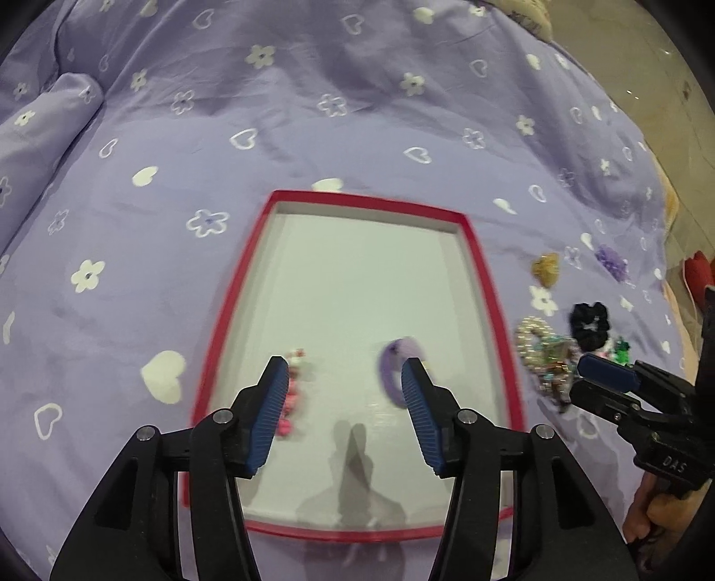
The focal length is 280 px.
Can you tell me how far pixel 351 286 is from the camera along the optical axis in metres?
0.235

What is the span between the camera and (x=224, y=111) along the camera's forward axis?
30.9cm

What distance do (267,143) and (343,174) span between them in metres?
0.111

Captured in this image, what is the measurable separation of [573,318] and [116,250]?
0.496 metres

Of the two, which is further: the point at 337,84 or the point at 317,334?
the point at 337,84

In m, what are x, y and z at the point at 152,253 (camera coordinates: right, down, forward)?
(-0.181, -0.039, 0.213)

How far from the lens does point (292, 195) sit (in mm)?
271

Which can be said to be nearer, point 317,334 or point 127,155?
point 317,334

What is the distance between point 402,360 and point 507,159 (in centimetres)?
43.3

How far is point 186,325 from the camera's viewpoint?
185mm

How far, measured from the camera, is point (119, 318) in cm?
17.2

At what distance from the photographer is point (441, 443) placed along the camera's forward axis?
6.9 centimetres

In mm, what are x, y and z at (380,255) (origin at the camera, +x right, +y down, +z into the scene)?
(35, -37, 259)

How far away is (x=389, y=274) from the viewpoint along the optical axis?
247mm

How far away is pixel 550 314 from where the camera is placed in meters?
0.245

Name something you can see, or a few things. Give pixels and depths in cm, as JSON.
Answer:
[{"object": "shallow red-rimmed tray", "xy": [478, 268], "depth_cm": 24.0}]

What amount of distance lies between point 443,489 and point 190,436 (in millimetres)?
162

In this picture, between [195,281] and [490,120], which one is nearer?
[195,281]
